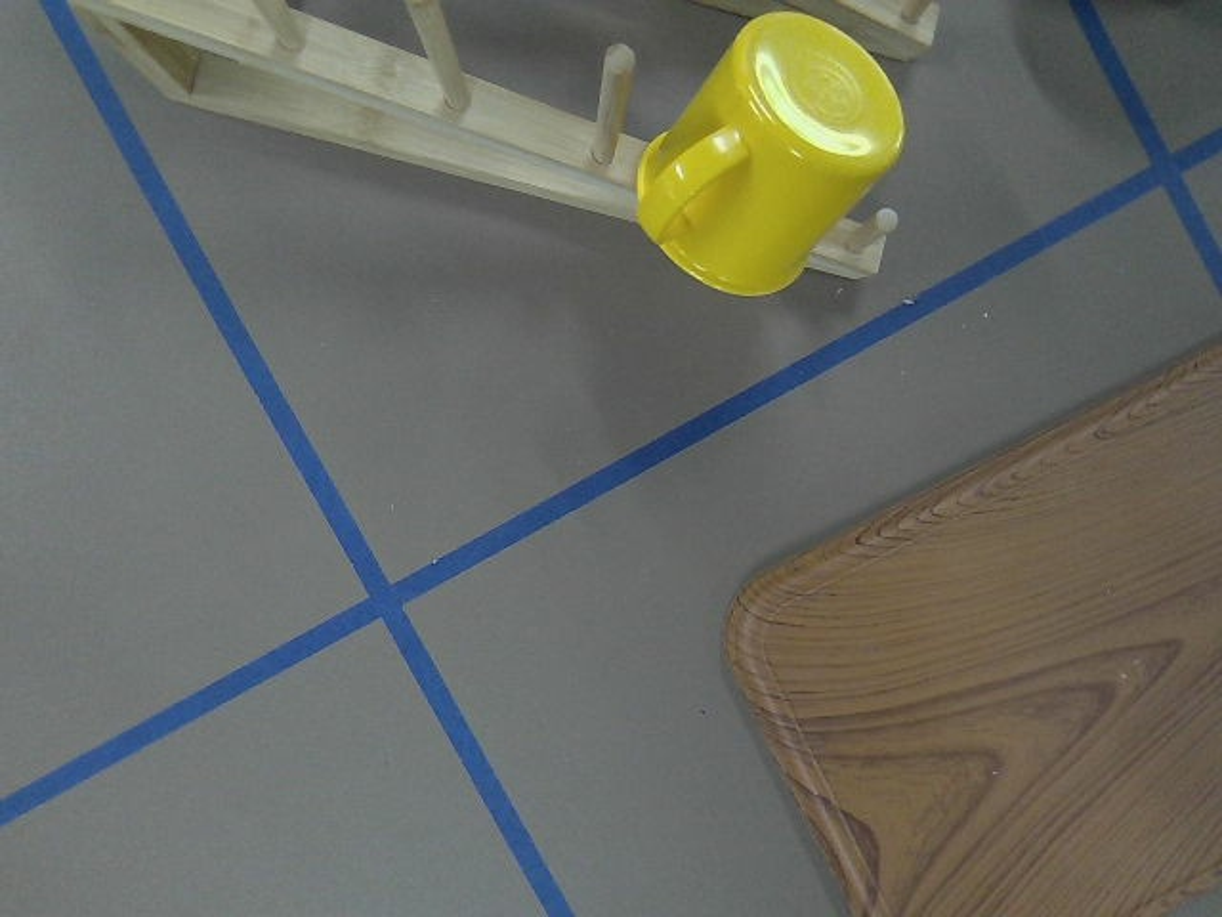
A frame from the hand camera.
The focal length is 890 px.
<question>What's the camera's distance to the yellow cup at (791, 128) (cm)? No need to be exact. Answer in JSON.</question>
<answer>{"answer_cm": 27}</answer>
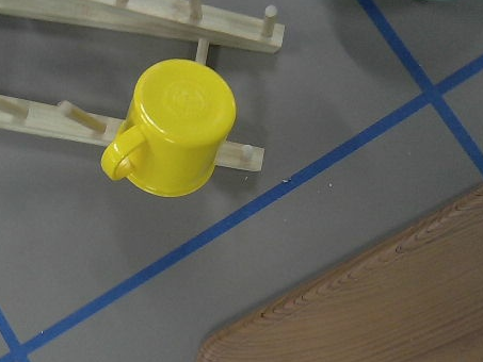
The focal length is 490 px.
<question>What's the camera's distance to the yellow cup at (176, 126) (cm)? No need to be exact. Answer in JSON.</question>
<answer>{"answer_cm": 30}</answer>
